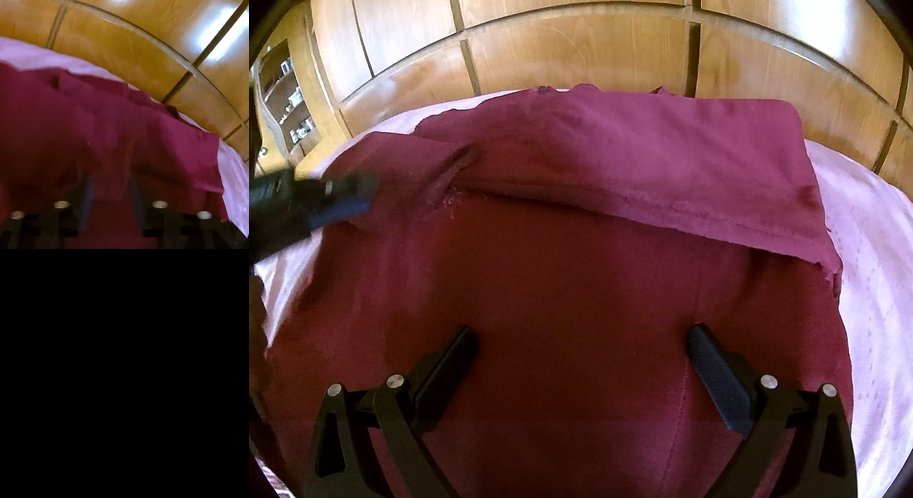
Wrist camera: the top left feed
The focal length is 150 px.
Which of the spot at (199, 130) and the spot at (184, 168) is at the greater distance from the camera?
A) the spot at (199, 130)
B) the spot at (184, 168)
A
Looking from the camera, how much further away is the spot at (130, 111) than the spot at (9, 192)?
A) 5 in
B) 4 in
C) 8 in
A
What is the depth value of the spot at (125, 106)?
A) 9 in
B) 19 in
A
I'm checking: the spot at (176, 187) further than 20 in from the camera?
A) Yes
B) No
B
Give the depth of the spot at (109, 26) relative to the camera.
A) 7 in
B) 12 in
B
